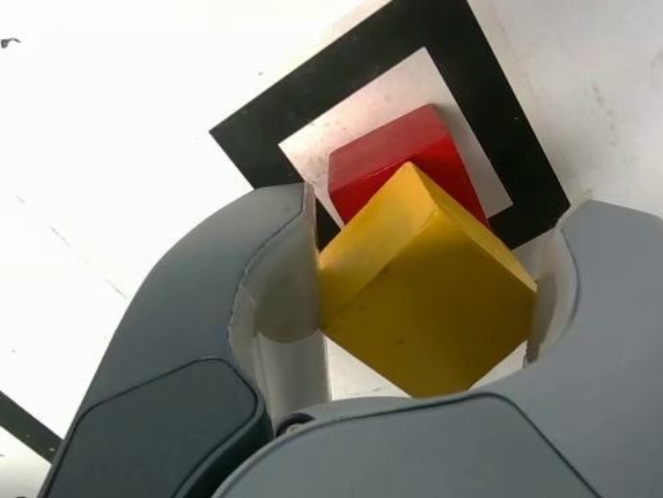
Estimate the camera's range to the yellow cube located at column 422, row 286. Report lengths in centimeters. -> 11.2
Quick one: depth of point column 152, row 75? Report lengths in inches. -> 7.1
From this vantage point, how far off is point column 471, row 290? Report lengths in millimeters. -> 112
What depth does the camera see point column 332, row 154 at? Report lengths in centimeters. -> 19.0
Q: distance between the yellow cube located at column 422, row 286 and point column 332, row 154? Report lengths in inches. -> 3.6
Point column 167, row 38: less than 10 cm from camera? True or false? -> false
